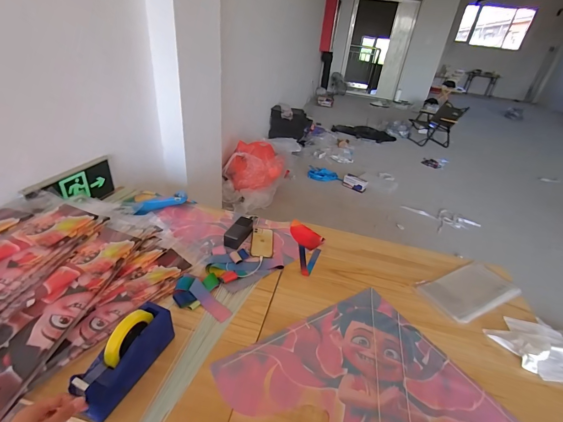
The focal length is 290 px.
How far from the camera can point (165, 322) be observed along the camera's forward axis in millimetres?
631

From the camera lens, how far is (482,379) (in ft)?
2.394

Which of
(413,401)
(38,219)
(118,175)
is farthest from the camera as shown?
(118,175)

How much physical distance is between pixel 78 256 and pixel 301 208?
1586mm

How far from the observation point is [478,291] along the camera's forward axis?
91.2 cm

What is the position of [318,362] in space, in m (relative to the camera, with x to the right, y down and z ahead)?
(0.086, 0.352, 0.673)

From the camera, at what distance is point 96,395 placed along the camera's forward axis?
1.666 feet

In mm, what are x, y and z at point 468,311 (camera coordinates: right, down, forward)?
(549, 294, 848)

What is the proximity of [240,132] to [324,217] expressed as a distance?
1.134m

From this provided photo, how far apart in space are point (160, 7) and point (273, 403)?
136.3 centimetres

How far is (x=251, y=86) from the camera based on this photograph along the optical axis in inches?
101.08

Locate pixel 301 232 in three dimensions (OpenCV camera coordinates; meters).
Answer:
(0.075, 0.080, 1.084)

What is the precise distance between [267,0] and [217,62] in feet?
3.876

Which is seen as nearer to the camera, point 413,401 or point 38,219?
point 413,401

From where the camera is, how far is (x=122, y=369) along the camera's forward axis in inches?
21.49

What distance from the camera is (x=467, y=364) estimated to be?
29.75 inches

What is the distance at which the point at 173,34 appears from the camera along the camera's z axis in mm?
1167

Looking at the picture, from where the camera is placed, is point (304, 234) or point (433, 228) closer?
point (304, 234)

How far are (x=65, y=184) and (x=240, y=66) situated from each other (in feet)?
6.063

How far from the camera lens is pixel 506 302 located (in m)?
0.877

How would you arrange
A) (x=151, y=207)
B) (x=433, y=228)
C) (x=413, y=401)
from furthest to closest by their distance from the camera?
(x=433, y=228) → (x=151, y=207) → (x=413, y=401)

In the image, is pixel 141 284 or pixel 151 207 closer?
pixel 141 284

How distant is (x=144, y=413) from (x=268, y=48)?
2.700 meters
